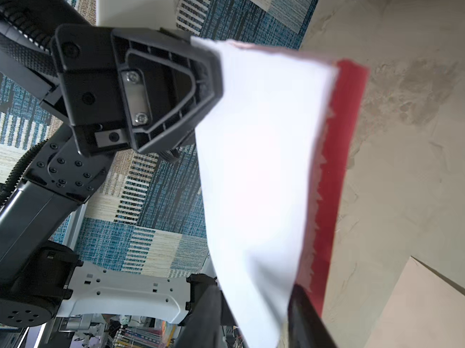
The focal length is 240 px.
[request] Which side of the frame, right or left, would you cut away to lose the letter @ (260, 175) while keeping the peach-tan envelope @ (433, 315)?
[reply] left
[request] Is pulling the peach-tan envelope @ (433, 315) to the left in the photo a way to move it away from the letter @ (260, 175)?
[reply] no
